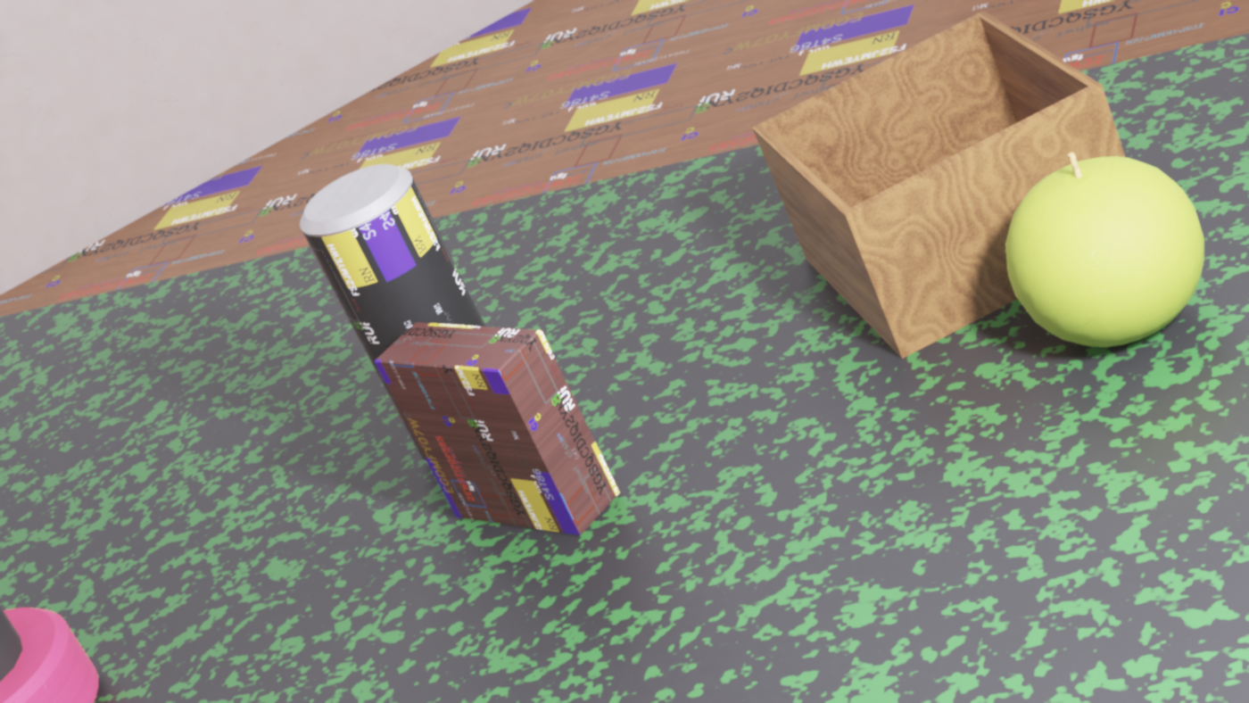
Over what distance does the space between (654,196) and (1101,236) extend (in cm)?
36.9

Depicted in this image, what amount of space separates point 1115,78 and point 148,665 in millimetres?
528

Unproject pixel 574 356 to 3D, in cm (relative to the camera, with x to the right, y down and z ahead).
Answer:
(-2.4, 0.2, 110.8)

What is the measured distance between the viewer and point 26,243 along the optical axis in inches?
142.73

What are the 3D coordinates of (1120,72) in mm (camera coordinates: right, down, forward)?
(239, -134, 1134)

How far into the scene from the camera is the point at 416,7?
3743mm

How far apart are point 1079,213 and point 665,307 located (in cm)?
26.5

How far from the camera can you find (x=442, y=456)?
1000 millimetres

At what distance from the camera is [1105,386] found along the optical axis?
0.916 m

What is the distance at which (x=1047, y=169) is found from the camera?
976mm

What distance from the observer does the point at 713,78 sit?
10.703 feet

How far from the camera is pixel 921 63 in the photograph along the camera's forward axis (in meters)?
1.072

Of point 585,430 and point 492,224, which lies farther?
point 492,224

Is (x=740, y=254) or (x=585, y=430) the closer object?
(x=585, y=430)

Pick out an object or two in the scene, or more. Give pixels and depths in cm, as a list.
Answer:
- bin (950, 210): 97.1 cm

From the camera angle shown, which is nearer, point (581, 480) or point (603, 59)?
point (581, 480)

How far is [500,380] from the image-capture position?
36.91 inches

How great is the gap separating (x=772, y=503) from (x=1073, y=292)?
0.145 meters
